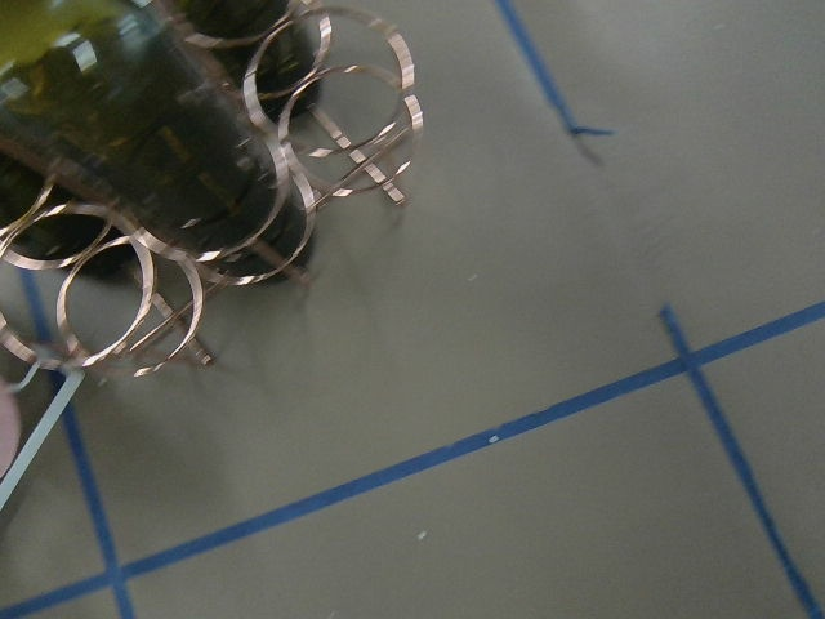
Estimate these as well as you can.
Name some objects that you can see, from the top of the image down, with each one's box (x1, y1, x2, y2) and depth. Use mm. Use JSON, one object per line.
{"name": "dark green glass bottle", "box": [178, 0, 320, 119], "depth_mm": 393}
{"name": "dark green glass bottle", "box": [0, 155, 117, 271], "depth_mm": 359}
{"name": "pink round object", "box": [0, 379, 21, 477], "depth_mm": 335}

